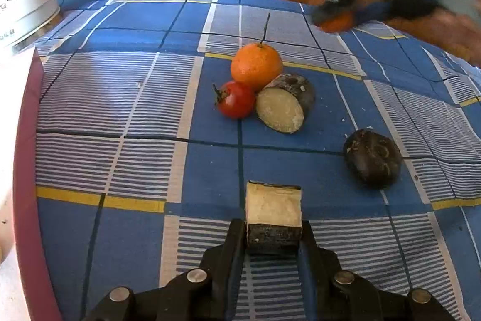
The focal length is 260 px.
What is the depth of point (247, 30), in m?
0.265
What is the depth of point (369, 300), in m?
0.063
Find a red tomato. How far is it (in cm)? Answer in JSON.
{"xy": [235, 99], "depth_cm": 15.9}
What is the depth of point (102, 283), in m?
0.088
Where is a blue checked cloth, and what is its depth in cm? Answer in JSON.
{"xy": [138, 129], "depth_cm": 14.8}
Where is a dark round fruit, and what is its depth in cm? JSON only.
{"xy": [372, 157], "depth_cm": 14.6}
